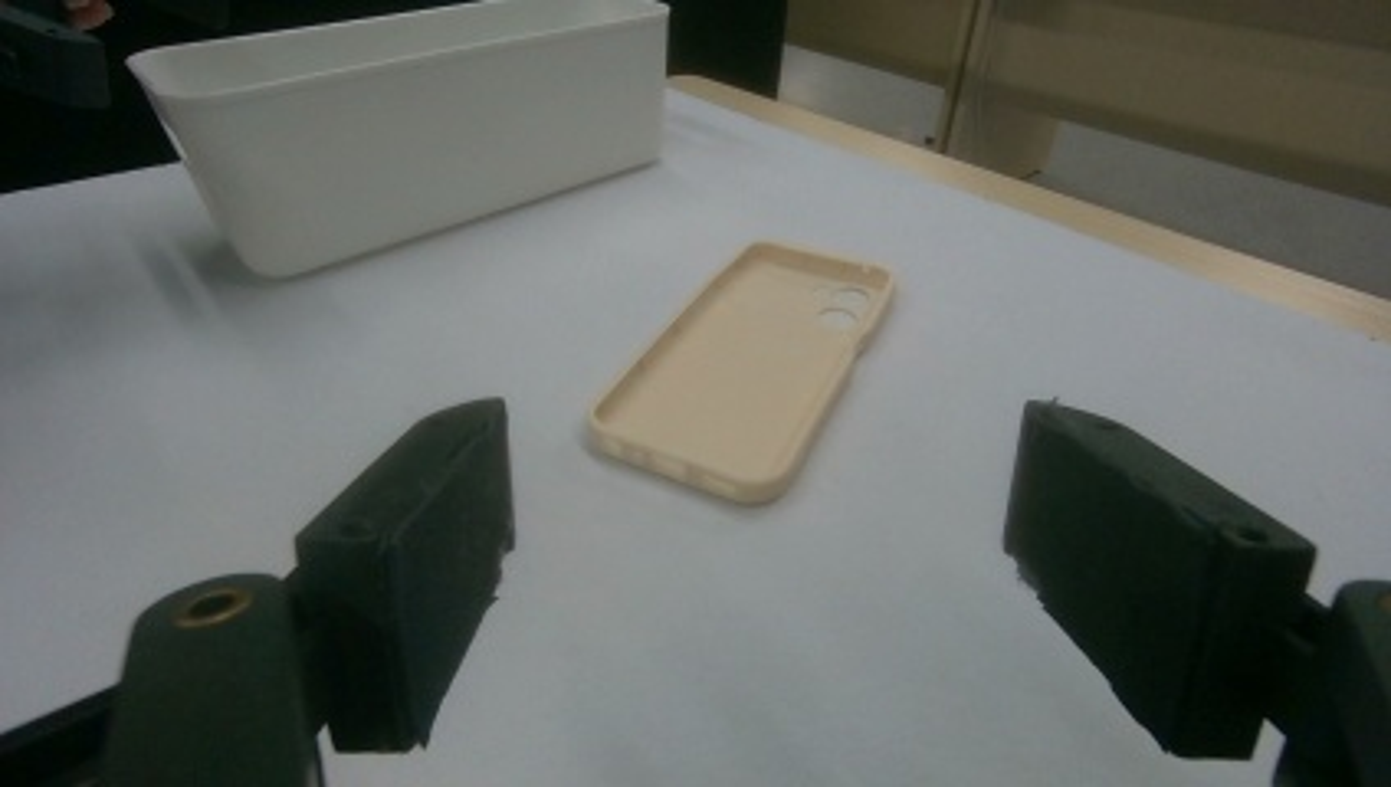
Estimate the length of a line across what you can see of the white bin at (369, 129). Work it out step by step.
Physical size ≈ 25.7 cm
Opposite edges: (187, 166), (661, 99)
Apparent size = sqrt((661 - 187)^2 + (166 - 99)^2) = 479 px
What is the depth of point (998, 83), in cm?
167.2
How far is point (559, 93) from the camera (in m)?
0.40
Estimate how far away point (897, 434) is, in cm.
27.7
